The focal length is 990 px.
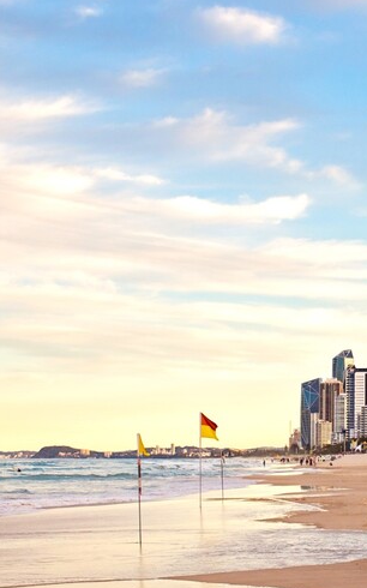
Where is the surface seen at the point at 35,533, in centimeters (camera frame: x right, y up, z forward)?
(-394, -638, 2598)

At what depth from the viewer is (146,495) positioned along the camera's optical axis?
51.4 meters

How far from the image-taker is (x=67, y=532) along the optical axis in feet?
85.0

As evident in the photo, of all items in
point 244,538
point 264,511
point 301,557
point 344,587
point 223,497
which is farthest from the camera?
point 223,497

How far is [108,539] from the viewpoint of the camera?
23.0 metres

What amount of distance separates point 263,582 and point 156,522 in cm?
1448

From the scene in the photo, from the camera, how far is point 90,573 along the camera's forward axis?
16.2 metres

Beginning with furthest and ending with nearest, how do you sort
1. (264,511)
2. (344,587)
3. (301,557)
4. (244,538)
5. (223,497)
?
(223,497)
(264,511)
(244,538)
(301,557)
(344,587)

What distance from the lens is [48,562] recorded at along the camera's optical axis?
718 inches

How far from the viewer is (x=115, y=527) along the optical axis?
88.7 ft

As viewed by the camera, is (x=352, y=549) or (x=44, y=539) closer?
(x=352, y=549)

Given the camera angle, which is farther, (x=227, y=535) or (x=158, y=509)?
(x=158, y=509)

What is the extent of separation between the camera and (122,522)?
29.1 m

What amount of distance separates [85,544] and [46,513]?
14.9 metres

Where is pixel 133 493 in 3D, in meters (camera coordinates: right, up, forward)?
(-2.66, -10.70, 52.21)

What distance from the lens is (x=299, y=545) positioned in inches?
793

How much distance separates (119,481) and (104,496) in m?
24.2

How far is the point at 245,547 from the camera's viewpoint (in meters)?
20.1

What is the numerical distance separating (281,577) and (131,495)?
36646 mm

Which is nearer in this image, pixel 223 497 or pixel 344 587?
pixel 344 587

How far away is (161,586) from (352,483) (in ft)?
153

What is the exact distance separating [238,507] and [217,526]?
383 inches

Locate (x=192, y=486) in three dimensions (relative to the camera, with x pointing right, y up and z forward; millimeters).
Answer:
(561, -12125, 61331)
